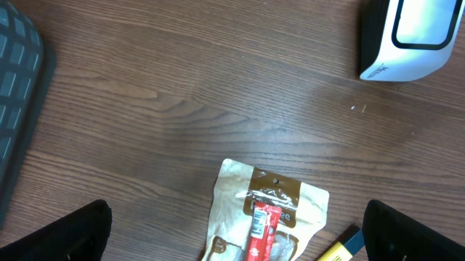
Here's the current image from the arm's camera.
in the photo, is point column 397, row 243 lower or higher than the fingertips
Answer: lower
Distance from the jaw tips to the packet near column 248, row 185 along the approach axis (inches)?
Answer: around 7 inches
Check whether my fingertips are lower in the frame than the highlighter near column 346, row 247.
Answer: no
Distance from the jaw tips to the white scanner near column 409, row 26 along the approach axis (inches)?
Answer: around 9 inches
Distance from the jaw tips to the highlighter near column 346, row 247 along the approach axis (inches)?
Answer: around 6 inches
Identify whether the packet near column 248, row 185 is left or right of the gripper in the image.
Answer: right
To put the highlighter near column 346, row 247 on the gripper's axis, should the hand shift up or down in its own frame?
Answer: down
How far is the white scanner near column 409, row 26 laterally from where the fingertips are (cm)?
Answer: right by 20 centimeters
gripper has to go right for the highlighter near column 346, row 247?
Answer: yes
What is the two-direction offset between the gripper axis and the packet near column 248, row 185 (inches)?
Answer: right by 1 inch; down by 5 inches
